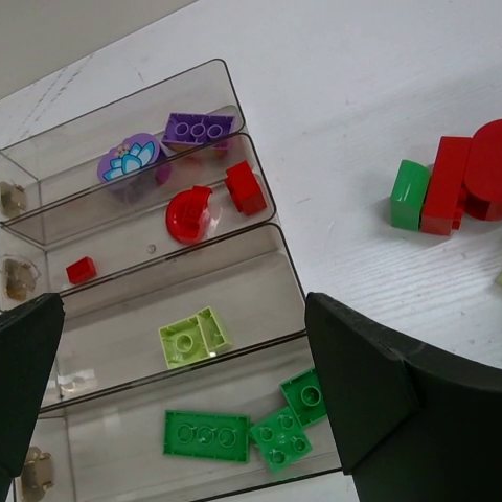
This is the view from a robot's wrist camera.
Input: If I crop the image to keep only what lies right of the gripper, will the red lego seen at (243, 187) still be in the crop?
Output: Yes
Input: When shrinking the frame from the left edge only, which survives the crop longest, the green brick seen at (408, 196) or the red lego seen at (243, 187)?
Output: The green brick
Input: Which border of the image, right or left, is farther from the green brick seen at (408, 196)?
Output: Left
Input: Would cropping away the right half of this picture keep the red block seen at (442, 209) in view?
Output: No
